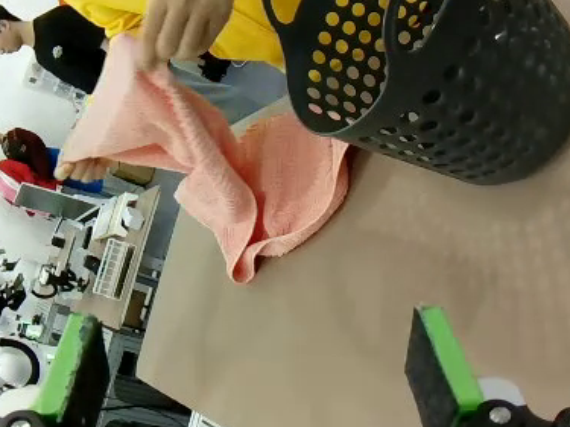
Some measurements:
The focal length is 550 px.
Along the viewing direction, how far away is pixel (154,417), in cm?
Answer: Close to 211.4 centimetres.
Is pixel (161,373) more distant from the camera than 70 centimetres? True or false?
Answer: true
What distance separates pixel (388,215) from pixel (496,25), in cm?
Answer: roughly 33.1 centimetres
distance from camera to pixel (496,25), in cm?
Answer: 35.5 centimetres, roughly.
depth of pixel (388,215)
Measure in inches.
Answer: It's roughly 25.9 inches from the lens.
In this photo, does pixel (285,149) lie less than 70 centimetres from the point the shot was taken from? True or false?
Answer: false
